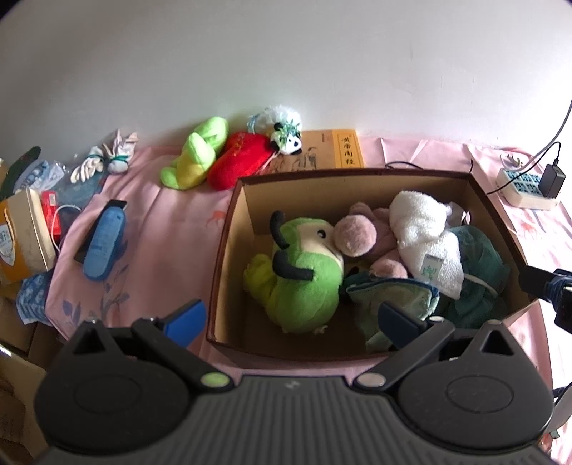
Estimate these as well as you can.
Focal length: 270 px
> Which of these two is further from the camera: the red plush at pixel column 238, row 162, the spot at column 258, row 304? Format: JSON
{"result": "red plush at pixel column 238, row 162"}
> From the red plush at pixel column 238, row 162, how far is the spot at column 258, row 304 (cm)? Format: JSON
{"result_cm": 26.2}
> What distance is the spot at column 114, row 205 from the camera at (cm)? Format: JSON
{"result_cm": 47.2}
